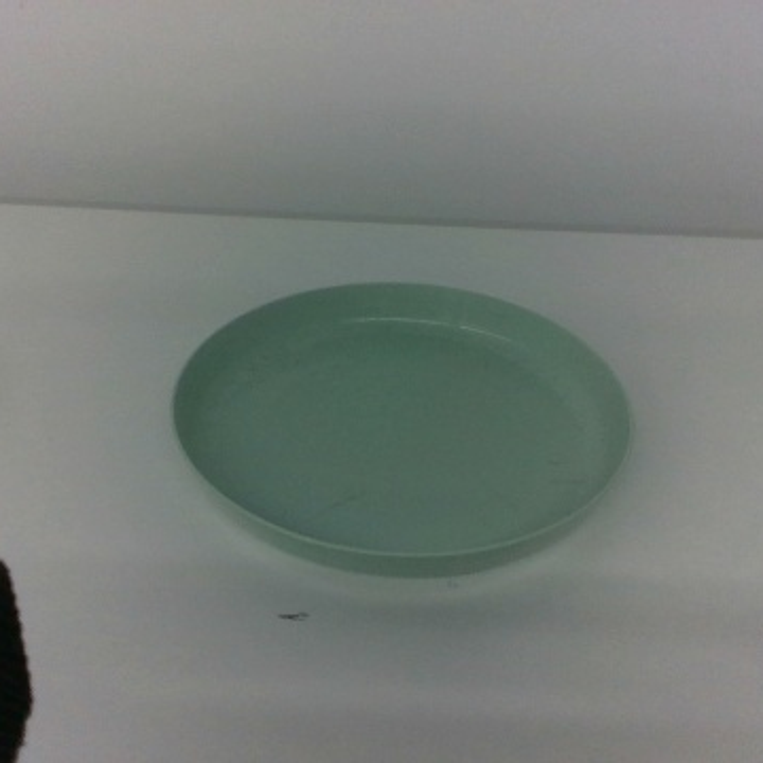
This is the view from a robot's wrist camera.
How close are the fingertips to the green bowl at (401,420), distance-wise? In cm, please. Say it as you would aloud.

thirty centimetres

